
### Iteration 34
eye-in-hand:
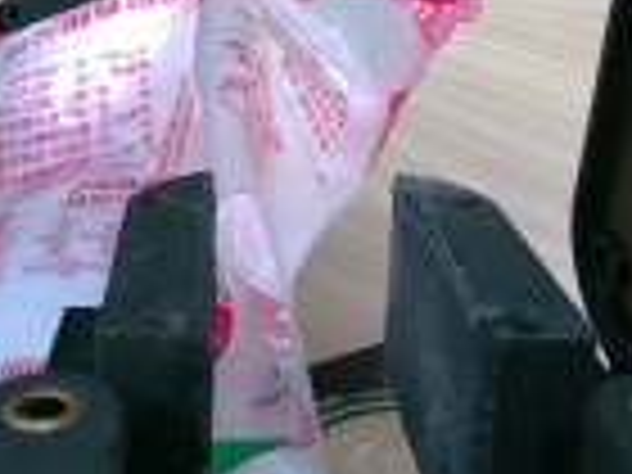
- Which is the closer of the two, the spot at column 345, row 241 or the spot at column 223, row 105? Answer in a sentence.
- The spot at column 223, row 105 sits closer.
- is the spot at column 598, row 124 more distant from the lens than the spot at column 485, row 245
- Yes.
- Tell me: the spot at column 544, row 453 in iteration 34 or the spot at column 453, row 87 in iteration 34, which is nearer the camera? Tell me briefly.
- Looks like the spot at column 544, row 453 in iteration 34.

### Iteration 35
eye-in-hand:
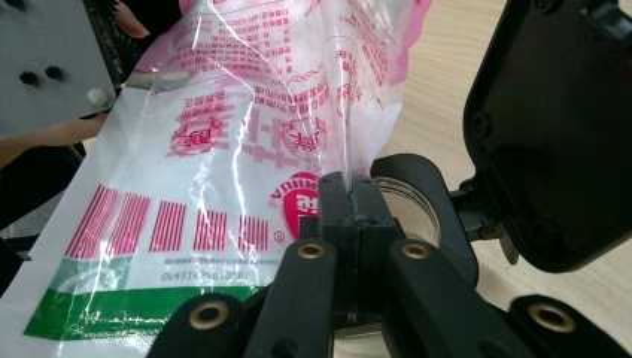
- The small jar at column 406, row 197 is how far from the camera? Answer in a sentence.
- That's 0.152 m.
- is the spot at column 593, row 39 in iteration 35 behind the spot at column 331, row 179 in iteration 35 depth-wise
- No.
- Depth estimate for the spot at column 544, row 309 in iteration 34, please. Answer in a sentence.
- Its depth is about 0.081 m.
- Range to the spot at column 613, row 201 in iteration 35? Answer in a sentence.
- I'd estimate 0.076 m.
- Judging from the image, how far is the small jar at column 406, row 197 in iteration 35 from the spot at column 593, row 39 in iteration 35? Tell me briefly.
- Somewhere around 0.091 m.
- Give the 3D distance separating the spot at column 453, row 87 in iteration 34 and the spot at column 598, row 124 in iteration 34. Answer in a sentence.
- It's about 0.204 m.
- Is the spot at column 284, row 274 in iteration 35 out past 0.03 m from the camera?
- Yes.
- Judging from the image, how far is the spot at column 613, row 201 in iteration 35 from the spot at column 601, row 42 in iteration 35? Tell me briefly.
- Around 0.037 m, point to point.
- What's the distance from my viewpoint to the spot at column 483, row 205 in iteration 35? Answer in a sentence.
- That's 0.130 m.
